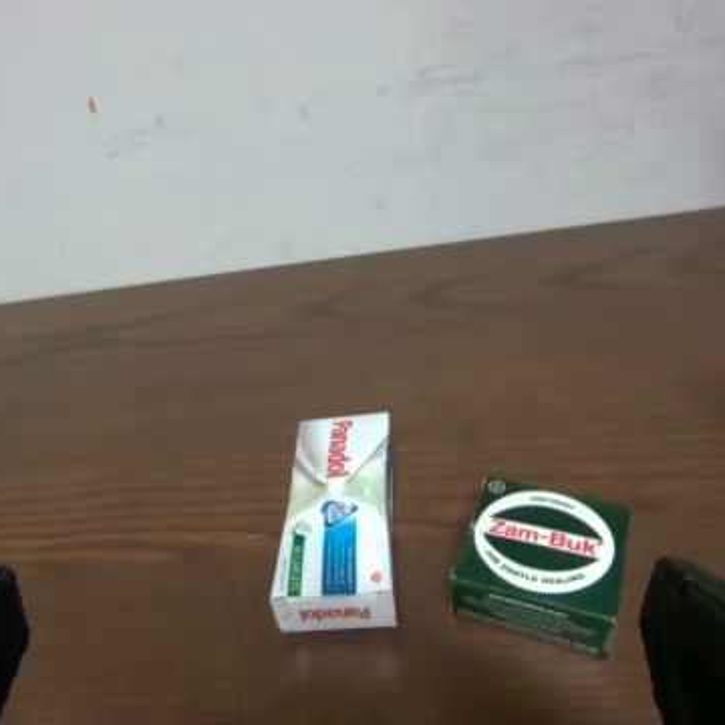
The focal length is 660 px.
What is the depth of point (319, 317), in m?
0.522
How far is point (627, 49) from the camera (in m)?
0.518
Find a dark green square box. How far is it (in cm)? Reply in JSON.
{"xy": [538, 572], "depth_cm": 26.0}
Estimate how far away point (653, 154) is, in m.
0.560
